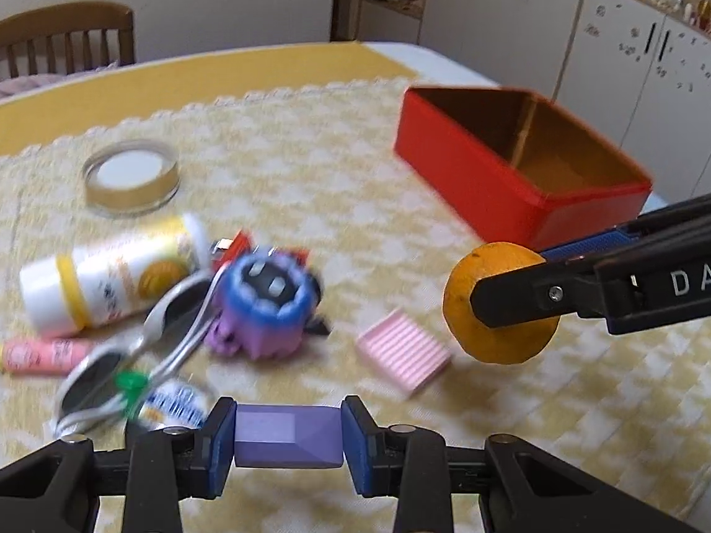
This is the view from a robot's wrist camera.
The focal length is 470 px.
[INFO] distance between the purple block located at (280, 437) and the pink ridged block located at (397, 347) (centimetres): 12
